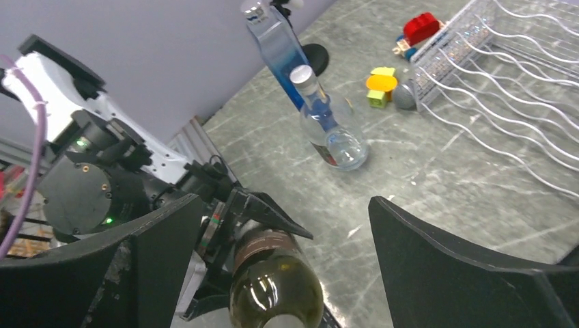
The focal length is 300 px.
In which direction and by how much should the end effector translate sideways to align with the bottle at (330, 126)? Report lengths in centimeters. Maybe 6.2 cm to the right.
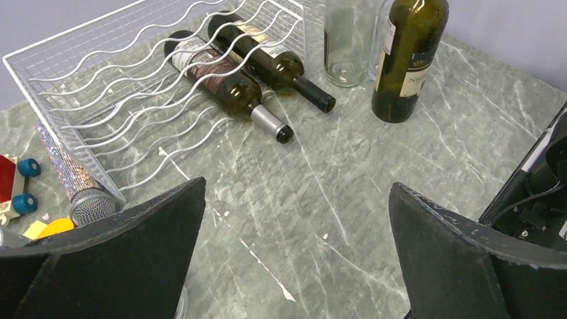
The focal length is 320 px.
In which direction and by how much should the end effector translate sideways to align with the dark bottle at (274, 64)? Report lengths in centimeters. Maybe 5.5 cm to the left.
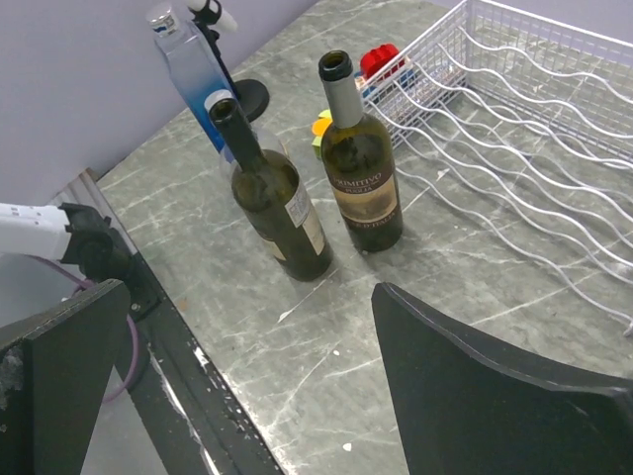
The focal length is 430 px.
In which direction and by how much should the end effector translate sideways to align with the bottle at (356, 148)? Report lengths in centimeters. Maybe 9.6 cm to the right.
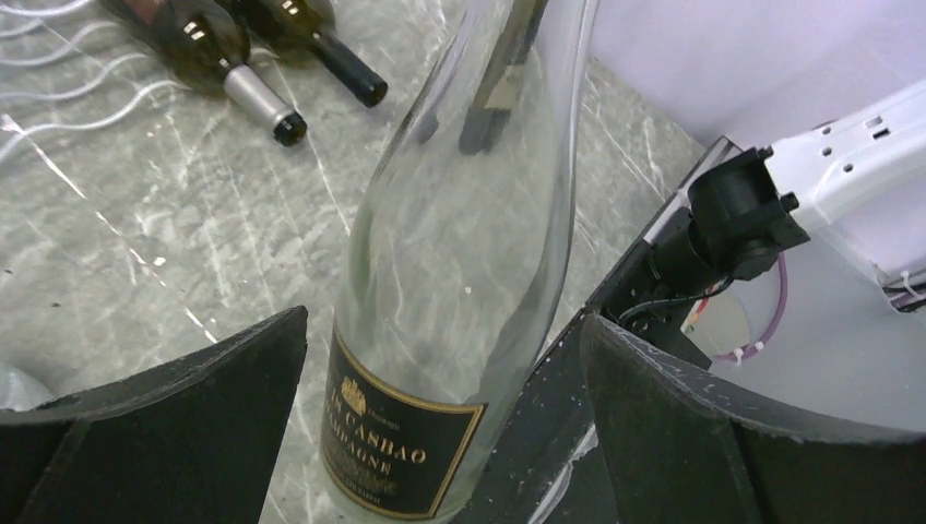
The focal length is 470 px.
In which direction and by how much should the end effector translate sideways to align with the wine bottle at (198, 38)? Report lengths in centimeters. Maybe 20.7 cm to the left.
